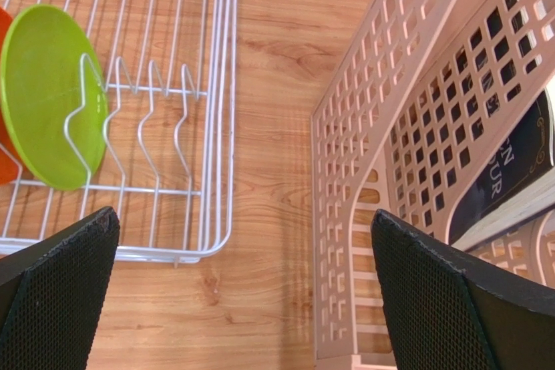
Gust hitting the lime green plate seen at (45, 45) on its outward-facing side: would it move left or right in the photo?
right
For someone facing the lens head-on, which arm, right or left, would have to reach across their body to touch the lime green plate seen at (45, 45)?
left
